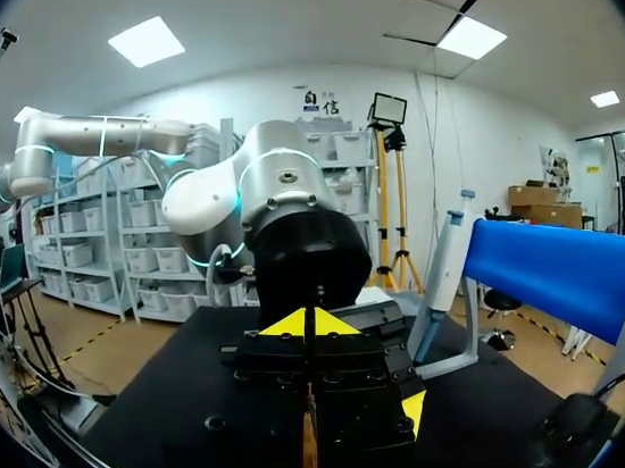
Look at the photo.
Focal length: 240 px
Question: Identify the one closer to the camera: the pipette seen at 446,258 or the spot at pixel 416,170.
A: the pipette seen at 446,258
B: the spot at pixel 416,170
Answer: A

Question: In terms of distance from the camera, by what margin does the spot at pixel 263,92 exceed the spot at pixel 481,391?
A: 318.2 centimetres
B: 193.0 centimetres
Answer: B

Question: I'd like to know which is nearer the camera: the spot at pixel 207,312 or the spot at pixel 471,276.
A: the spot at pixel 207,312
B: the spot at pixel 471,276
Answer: B

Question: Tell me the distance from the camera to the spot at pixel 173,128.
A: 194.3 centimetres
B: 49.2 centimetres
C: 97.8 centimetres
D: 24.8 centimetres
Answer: B

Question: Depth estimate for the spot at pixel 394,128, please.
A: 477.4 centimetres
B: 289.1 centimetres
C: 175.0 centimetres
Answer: C

